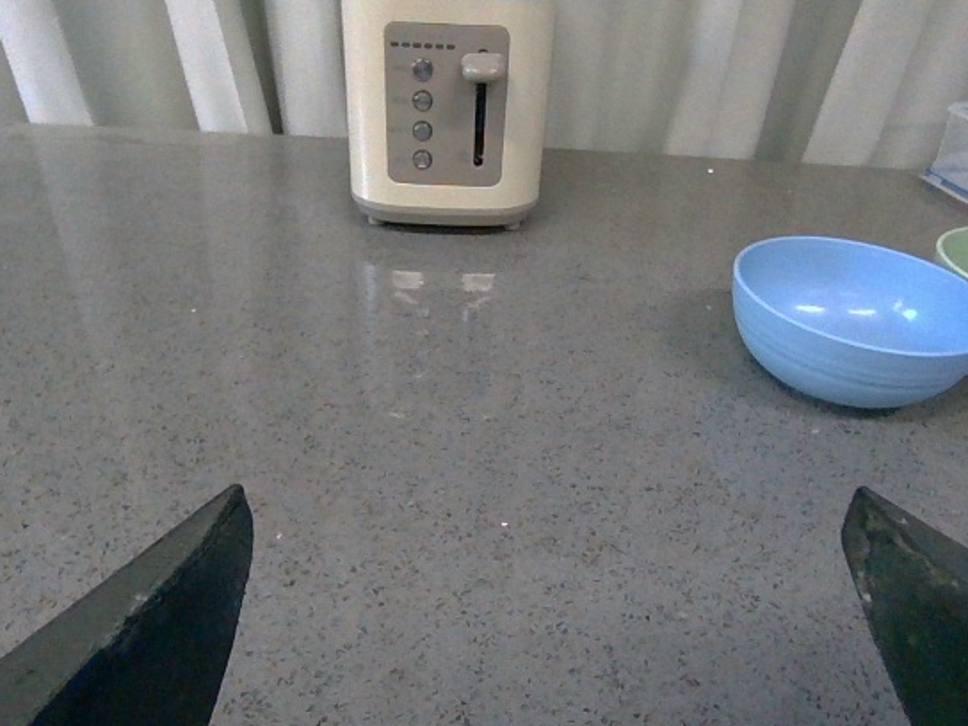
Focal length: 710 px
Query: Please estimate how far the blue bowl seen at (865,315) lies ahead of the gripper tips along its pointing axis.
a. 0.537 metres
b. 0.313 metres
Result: b
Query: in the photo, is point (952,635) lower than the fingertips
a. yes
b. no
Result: a
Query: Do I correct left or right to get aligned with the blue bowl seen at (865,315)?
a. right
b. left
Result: a
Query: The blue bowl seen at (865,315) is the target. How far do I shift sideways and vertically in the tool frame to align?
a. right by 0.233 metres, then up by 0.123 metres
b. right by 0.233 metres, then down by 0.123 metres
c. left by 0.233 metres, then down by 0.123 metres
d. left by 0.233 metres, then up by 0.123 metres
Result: b
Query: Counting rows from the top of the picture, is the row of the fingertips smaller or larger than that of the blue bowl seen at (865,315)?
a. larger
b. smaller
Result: a
